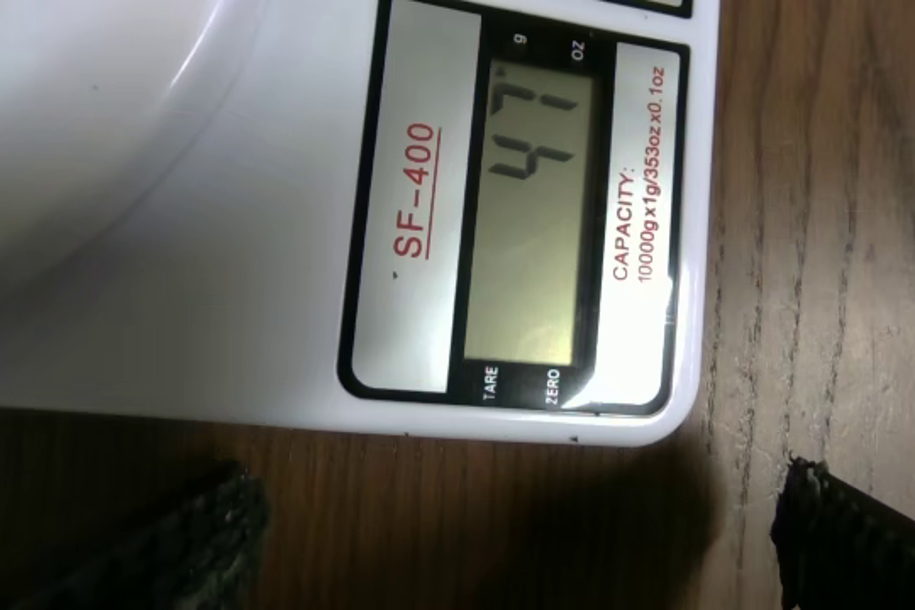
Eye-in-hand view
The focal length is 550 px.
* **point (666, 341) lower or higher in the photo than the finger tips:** higher
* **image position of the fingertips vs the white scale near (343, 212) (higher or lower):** lower
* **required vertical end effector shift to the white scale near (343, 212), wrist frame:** 0.046 m up
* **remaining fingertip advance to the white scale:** 0.016 m
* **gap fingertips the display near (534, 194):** 0.053 m
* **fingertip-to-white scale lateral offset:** 0.029 m to the left
